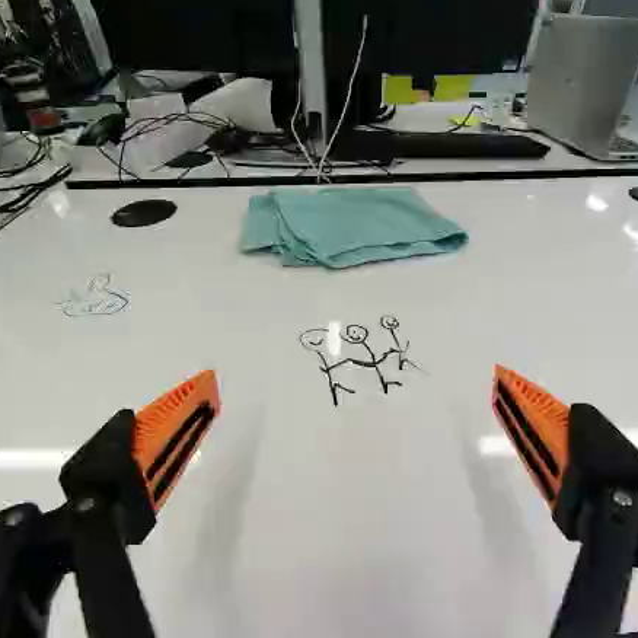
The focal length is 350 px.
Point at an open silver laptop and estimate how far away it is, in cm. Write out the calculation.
Position in the image: (592, 85)
Opposite edges: (592, 16), (592, 158)
Span in pixels = 158 - 16 = 142 px
True span ≈ 25.6 cm
Distance = focal length * true span / span in pixels = 350 * 25.6 / 142 = 63.1 cm
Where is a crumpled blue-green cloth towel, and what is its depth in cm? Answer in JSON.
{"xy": [354, 225], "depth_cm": 45.8}
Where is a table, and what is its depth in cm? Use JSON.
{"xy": [8, 361], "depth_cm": 30.2}
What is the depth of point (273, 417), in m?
0.261
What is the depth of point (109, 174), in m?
0.617
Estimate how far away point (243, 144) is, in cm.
70.3
